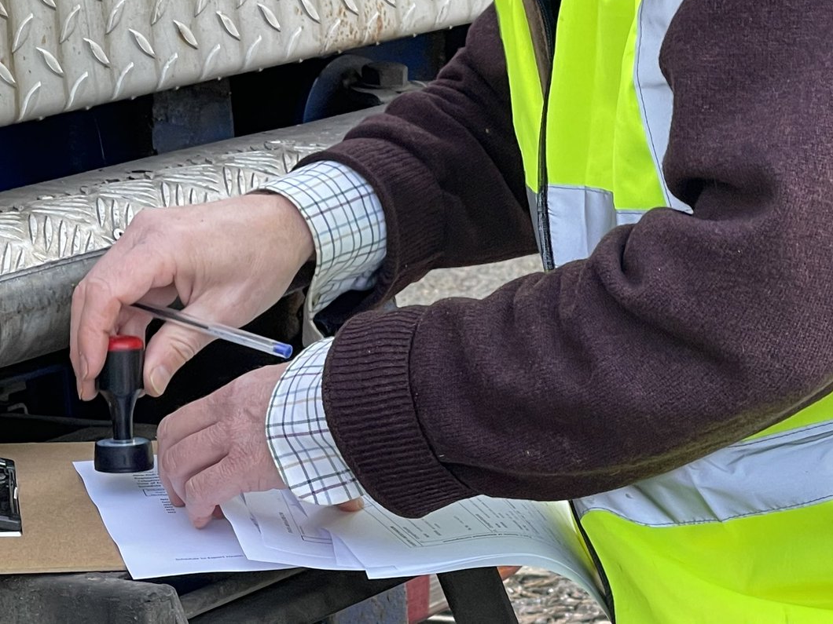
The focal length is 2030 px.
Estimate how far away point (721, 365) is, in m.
1.002
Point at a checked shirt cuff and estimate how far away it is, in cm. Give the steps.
Position in the image: (306, 434)
Opposite edges: (293, 360), (321, 505)
Span in the image = sqrt((321 - 293)**2 + (505 - 360)**2) = 148 px
Real span ~ 8.2 cm
Distance from the camera = focal length * real span / span in the image = 2030 * 8.2 / 148 = 112.5 cm
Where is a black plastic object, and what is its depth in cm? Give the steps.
Position in the image: (122, 408)
Opposite edges: (122, 336), (122, 472)
Span in the image = 472 - 336 = 136 px
Real span ~ 8.2 cm
Distance from the camera = focal length * real span / span in the image = 2030 * 8.2 / 136 = 122.4 cm
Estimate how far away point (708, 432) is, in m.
1.031
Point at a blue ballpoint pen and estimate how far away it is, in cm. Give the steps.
Position in the image: (220, 331)
Opposite edges: (131, 304), (289, 352)
Span in the image = sqrt((289 - 131)**2 + (352 - 304)**2) = 165 px
Real span ~ 10.0 cm
Distance from the camera = focal length * real span / span in the image = 2030 * 10.0 / 165 = 123.0 cm
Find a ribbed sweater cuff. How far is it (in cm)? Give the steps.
Position in the image: (383, 415)
Opposite edges: (355, 317), (414, 516)
Span in the image = sqrt((414 - 355)**2 + (516 - 317)**2) = 208 px
Real span ~ 11.2 cm
Distance from the camera = focal length * real span / span in the image = 2030 * 11.2 / 208 = 109.3 cm
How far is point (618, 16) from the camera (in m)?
1.125
